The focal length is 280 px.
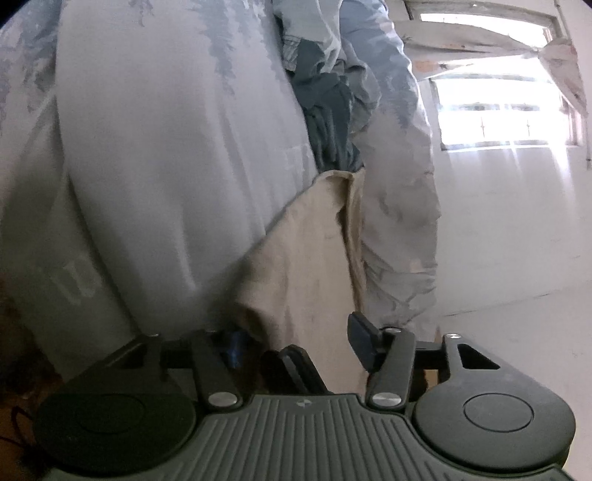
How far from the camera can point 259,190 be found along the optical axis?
0.189m

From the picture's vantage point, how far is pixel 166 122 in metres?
0.105

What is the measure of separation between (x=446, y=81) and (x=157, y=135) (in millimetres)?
1652

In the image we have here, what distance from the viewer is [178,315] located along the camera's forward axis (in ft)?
0.382

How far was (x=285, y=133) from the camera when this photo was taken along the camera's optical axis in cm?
25.5

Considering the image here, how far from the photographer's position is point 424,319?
1.128 metres

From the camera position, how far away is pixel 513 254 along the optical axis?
145.8cm

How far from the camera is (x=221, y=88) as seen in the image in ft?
0.476

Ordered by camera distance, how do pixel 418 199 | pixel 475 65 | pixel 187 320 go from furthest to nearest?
1. pixel 475 65
2. pixel 418 199
3. pixel 187 320

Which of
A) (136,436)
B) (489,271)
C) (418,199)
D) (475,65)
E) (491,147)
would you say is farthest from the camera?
(489,271)

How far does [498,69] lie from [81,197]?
1.830 meters

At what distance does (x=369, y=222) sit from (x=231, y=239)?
0.730 m

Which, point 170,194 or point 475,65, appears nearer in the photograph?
point 170,194

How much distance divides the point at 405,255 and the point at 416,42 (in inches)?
41.42

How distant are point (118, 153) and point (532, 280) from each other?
222.2cm

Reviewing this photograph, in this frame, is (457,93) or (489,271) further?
(489,271)

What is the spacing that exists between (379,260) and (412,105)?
0.527 meters

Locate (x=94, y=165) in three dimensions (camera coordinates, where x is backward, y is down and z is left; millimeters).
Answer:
(-75, -32, 76)

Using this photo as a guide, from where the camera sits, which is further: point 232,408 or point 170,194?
point 170,194

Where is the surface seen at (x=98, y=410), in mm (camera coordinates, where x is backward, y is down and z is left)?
(-46, 40, 52)

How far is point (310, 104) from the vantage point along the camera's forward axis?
341mm

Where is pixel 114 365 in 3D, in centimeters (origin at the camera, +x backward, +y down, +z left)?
(-6.5, 3.4, 5.8)

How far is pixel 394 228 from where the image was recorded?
2.893 ft
